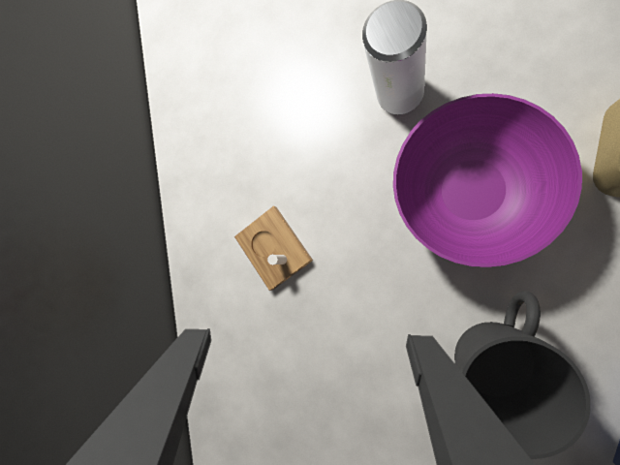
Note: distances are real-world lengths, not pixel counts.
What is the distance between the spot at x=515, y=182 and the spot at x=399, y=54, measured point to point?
7 in
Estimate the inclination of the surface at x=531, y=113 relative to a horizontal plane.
79°
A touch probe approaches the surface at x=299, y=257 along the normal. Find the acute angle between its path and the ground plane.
89°
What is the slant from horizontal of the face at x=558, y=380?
87°
